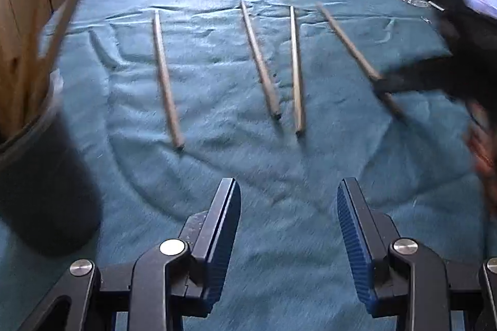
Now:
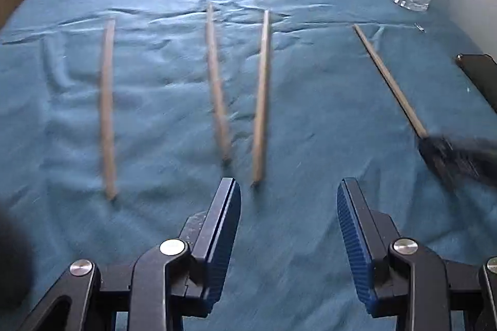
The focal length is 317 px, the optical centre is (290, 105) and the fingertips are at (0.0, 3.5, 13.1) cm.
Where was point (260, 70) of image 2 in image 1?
[293, 53]
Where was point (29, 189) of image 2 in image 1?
[94, 146]
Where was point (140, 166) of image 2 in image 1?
[201, 123]
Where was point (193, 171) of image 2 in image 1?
[248, 125]
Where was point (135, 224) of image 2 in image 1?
[202, 165]
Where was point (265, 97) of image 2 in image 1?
[299, 73]
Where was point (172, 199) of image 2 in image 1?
[233, 146]
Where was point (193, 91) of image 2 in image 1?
[240, 67]
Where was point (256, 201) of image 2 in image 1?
[302, 145]
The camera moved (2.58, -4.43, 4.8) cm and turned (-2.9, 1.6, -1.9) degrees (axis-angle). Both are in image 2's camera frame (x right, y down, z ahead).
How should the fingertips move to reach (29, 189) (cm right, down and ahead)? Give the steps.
In image 1: (94, 146)
Lens distortion: too large to triangulate
Depth by eye ≈ 16.4 cm
Right of the camera ≈ -18.9 cm
Down from the camera ≈ 6.1 cm
From the fingertips = (right, down, depth) − fingertips = (-18.9, 6.1, 16.4) − (0.0, 3.5, 13.1) = (-18.9, 2.6, 3.3) cm
Between the fingers? no
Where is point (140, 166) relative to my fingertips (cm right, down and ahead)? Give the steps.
In image 1: (201, 123)
Lens distortion: too large to triangulate
Depth by eye ≈ 20.4 cm
Right of the camera ≈ -10.6 cm
Down from the camera ≈ 4.3 cm
From the fingertips = (right, down, depth) − fingertips = (-10.6, 4.3, 20.4) − (0.0, 3.5, 13.1) = (-10.6, 0.8, 7.3) cm
Between the fingers? no
